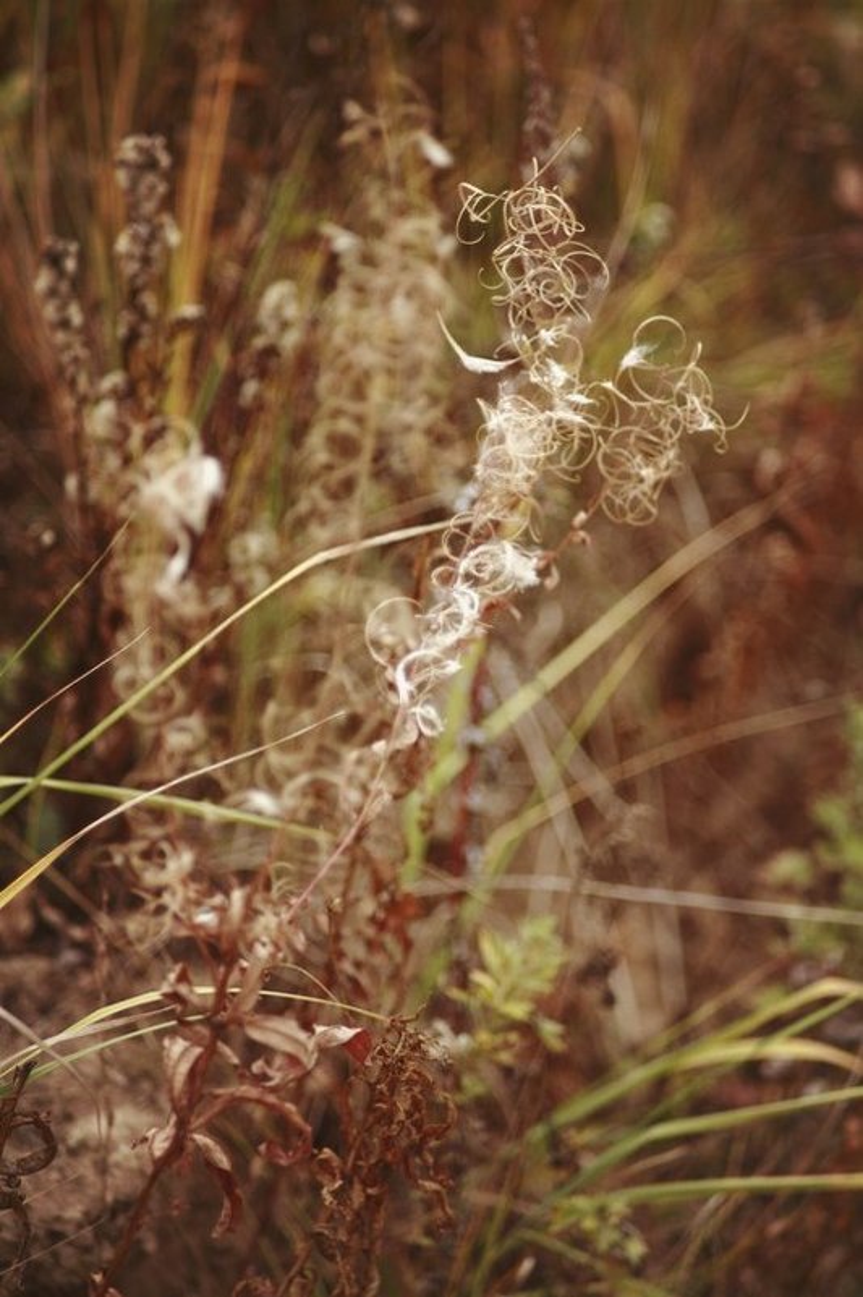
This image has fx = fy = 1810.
The small green plant sprout at 510,996 has a width of 4.4 centimetres.
The small green plant sprout at 510,996 and the reddish dried leaf at 222,1181 are 15.6 centimetres apart.
The z-distance from the camera to the small green plant sprout at 510,996 is 66.4 centimetres.
